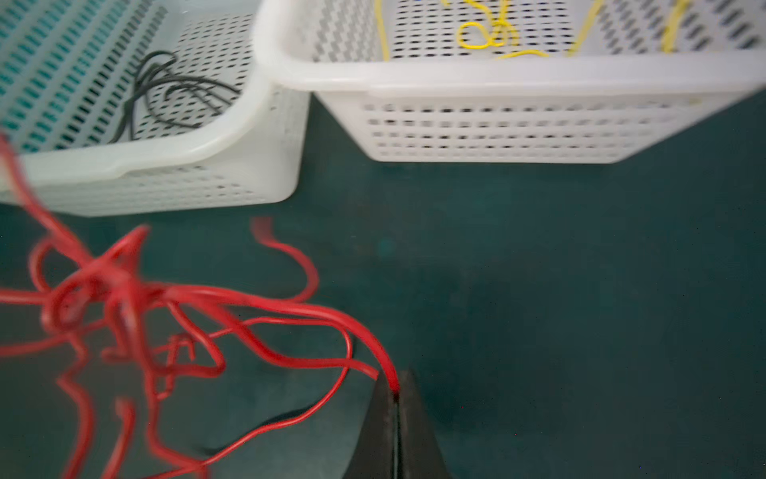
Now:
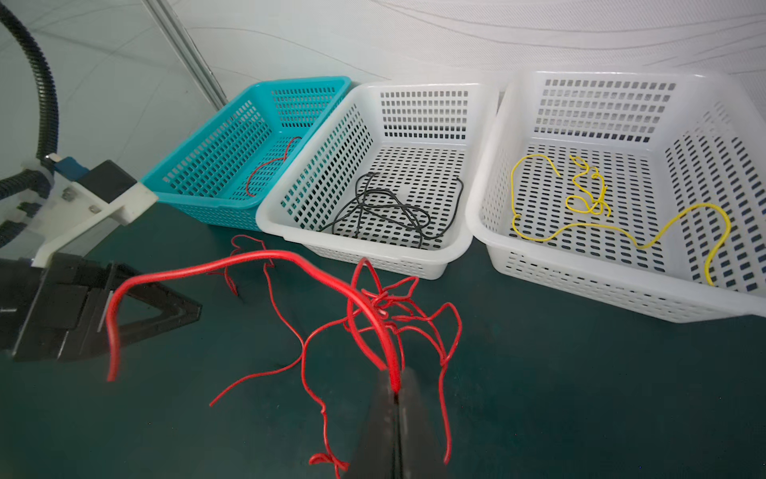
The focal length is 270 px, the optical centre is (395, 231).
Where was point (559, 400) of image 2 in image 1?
[481, 319]
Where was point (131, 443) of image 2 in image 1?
out of view
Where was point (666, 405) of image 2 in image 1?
[613, 275]
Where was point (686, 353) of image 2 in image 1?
[628, 199]
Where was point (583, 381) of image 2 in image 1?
[510, 280]
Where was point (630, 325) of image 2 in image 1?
[558, 184]
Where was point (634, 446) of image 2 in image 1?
[583, 346]
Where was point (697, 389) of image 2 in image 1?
[646, 241]
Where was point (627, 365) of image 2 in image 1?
[561, 238]
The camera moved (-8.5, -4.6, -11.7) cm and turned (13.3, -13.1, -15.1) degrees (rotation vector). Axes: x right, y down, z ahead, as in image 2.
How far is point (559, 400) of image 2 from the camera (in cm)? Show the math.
Match in image 1: (481, 319)
Lens distortion: small, but non-square pixels can throw off triangulation
Depth by eye ≈ 25.6 cm
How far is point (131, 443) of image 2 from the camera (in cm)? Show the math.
Match in image 1: out of view, so can't triangulate
Depth by eye ≈ 29.9 cm
